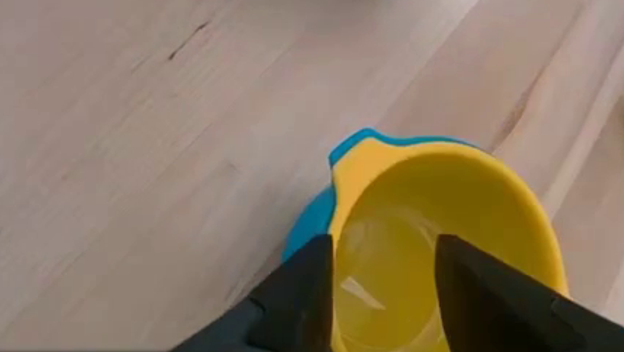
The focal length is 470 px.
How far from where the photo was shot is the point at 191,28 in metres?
0.174

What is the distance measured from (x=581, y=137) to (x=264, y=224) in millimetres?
169

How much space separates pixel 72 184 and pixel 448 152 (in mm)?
116

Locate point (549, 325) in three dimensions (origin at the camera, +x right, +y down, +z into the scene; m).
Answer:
(0.035, 0.022, 0.065)

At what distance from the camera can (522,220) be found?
5.70 inches

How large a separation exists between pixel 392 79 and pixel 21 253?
0.483 ft

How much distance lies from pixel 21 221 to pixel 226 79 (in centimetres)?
8.0

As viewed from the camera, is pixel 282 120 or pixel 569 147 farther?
pixel 569 147

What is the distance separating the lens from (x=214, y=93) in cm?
17.2

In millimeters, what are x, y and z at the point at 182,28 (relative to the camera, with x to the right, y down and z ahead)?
(-46, -53, 173)

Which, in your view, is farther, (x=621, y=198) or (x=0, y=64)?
(x=621, y=198)

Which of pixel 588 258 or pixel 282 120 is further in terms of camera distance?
pixel 588 258

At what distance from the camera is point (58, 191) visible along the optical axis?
0.488 feet

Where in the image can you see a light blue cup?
(307,233)

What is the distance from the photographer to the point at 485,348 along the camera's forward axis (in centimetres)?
7.8

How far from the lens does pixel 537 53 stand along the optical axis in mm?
231

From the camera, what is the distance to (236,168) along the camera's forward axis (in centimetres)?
16.9

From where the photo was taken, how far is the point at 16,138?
5.83 inches

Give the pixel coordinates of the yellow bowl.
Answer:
(428, 291)
